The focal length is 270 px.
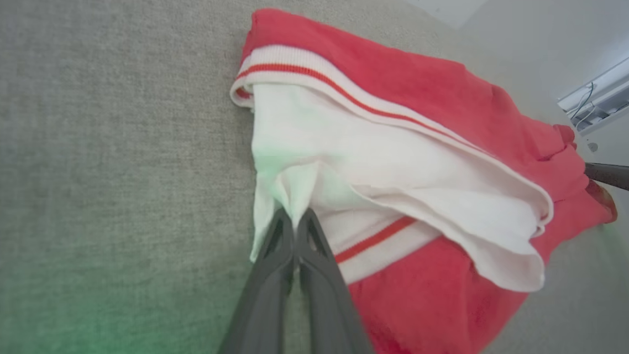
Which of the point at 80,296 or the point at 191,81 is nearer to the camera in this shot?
the point at 80,296

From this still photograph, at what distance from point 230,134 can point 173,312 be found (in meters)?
0.076

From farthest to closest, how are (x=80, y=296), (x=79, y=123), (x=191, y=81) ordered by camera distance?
(x=191, y=81) > (x=79, y=123) > (x=80, y=296)

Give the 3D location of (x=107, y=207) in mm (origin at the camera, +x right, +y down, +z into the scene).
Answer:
(-73, 11, 92)

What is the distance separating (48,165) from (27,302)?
0.045m

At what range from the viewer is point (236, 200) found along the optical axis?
0.113m

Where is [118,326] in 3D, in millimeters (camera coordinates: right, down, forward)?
(-60, 46, 80)

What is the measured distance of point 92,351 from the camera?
0.245ft

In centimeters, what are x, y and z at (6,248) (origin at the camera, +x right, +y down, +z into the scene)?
(-9.5, 2.2, 7.5)

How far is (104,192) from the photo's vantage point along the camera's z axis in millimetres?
93

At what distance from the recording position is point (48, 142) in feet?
0.301

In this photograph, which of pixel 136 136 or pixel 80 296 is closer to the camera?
pixel 80 296

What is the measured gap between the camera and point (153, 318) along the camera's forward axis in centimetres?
8.5

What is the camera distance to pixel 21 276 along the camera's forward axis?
74mm

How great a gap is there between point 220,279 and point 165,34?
0.128m

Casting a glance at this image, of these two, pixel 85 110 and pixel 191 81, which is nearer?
pixel 85 110

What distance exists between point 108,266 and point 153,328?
25 millimetres

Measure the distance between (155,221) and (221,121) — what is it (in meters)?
0.054

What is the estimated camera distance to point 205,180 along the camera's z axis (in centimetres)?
11.2

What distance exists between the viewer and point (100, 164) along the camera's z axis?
0.097 meters

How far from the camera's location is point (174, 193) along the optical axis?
0.104 m

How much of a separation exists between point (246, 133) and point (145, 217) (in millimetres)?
58

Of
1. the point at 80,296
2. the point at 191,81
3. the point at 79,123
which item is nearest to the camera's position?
the point at 80,296
